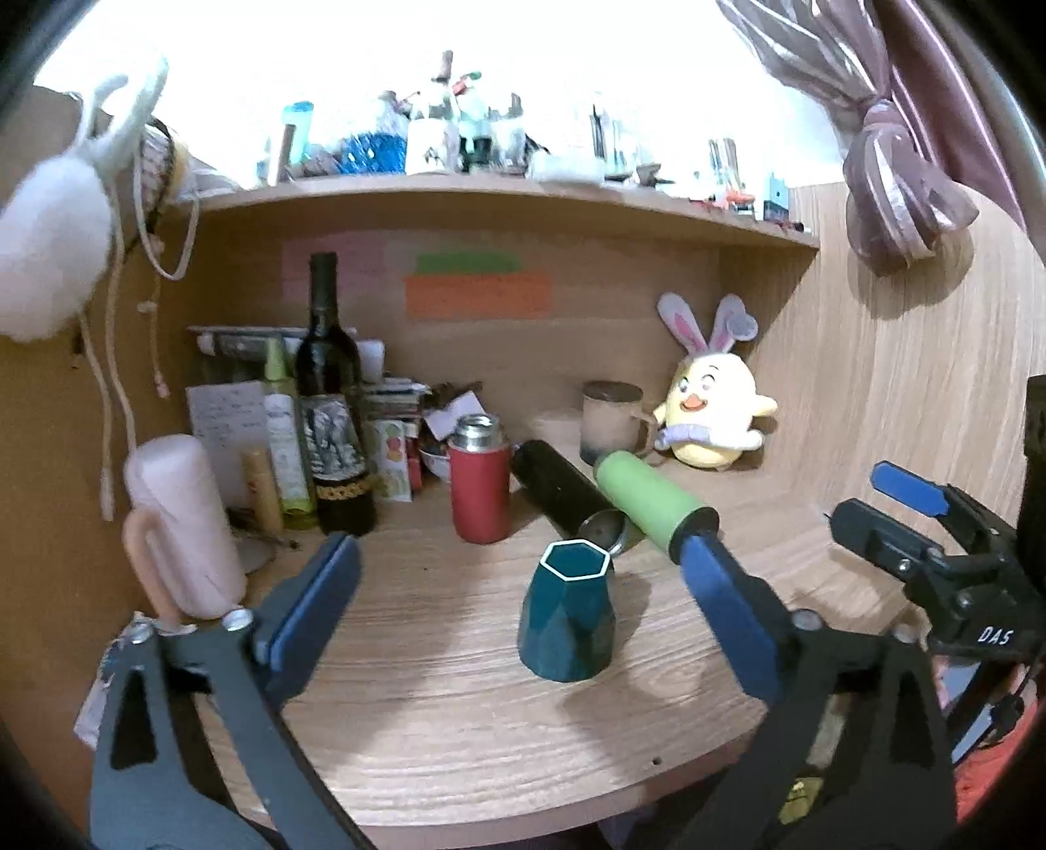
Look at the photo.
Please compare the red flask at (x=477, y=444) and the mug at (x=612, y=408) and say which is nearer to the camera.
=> red flask
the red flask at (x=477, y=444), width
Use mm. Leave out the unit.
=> 57
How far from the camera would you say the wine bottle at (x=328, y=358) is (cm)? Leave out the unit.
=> 34.4
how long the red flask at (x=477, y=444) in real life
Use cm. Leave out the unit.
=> 13.3
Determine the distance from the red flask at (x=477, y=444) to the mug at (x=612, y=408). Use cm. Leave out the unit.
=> 23.8
